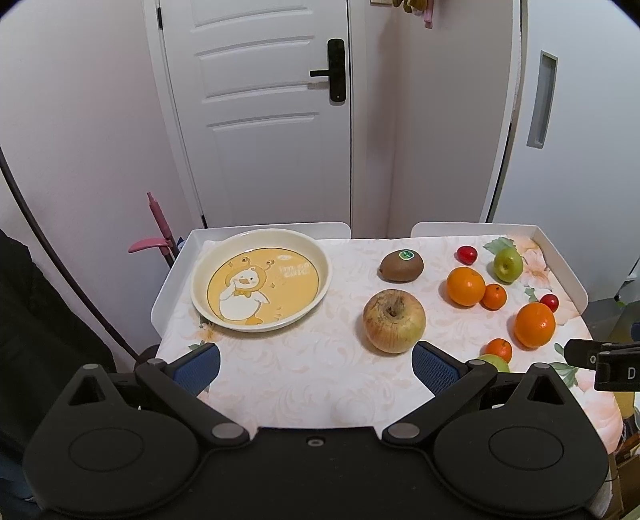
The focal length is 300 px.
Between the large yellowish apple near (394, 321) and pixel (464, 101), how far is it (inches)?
21
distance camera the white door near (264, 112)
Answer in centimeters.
106
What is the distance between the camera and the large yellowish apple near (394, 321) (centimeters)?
29
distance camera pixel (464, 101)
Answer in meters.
0.50
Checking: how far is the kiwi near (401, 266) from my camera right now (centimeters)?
38
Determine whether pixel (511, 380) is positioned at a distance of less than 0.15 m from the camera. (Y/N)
Y
